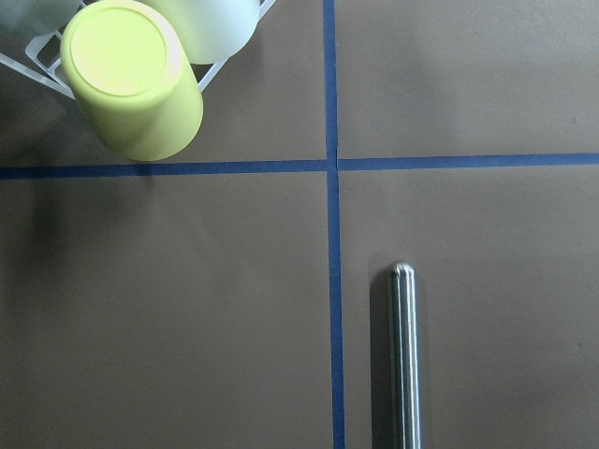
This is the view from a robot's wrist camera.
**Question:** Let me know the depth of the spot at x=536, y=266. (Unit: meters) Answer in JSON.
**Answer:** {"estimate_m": 0.366}

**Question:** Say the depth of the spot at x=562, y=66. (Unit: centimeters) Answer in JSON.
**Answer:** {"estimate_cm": 36.3}

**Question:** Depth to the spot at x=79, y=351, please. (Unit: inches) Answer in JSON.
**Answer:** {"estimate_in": 14.3}

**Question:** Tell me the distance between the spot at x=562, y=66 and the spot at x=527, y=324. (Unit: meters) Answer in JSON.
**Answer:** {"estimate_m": 0.218}

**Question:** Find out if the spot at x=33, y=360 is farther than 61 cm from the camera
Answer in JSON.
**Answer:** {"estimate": false}

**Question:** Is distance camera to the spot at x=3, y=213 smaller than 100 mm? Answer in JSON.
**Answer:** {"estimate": false}

